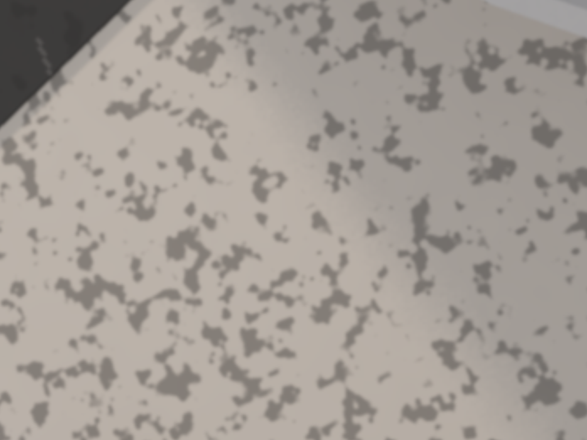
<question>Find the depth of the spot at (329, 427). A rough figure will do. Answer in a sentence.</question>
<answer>The camera is separated from the spot at (329, 427) by 0.13 m.</answer>
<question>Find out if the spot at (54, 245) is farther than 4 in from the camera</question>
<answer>Yep.</answer>
